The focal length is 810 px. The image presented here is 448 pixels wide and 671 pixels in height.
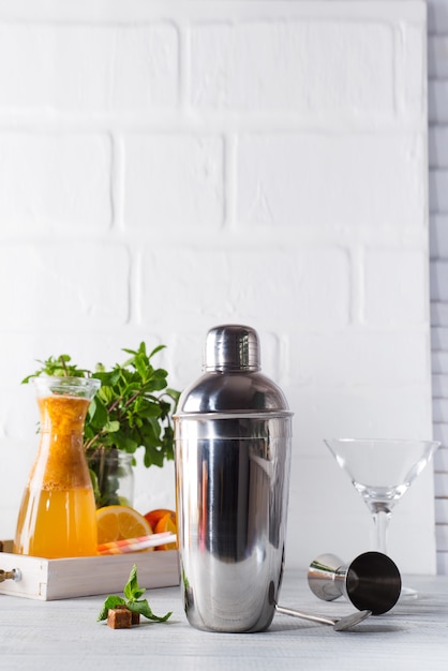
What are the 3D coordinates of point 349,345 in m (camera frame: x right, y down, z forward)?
(0.20, 0.02, 1.30)

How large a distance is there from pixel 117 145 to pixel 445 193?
0.56 meters

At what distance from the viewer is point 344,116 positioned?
4.42 ft

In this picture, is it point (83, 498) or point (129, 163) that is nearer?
point (83, 498)

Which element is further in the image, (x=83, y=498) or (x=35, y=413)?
(x=35, y=413)

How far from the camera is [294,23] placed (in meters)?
1.36

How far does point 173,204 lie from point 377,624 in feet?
2.53

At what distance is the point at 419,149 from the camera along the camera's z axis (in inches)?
52.6

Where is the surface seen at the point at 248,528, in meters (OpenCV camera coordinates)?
(0.02, 0.18, 0.74)

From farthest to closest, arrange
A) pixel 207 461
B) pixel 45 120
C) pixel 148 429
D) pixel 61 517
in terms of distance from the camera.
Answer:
pixel 45 120 > pixel 148 429 > pixel 61 517 > pixel 207 461

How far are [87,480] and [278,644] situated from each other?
0.37m

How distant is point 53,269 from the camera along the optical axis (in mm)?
1346

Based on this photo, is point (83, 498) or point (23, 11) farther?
point (23, 11)

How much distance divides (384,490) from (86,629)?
47 centimetres

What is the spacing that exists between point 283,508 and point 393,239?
0.67 m

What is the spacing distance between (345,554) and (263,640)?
0.57m

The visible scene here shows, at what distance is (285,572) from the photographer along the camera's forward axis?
122 cm

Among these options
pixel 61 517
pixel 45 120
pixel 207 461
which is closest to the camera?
pixel 207 461

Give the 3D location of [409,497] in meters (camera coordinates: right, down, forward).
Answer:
(0.29, 0.26, 1.28)

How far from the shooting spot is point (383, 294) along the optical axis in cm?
131

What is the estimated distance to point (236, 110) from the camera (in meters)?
1.36

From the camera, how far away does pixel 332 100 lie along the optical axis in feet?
4.43

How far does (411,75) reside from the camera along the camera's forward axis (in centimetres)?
135
